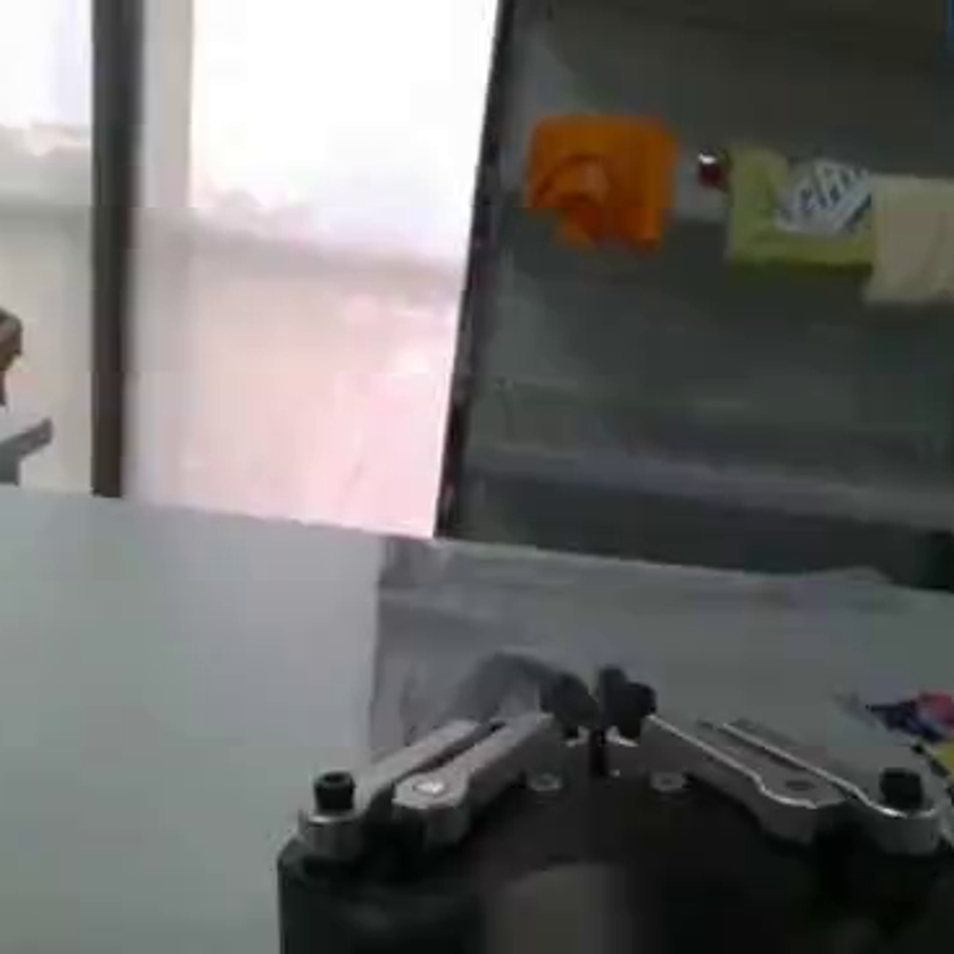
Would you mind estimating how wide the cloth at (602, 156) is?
Just about 18.1 cm.
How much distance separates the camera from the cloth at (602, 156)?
Its depth is about 104.5 cm.
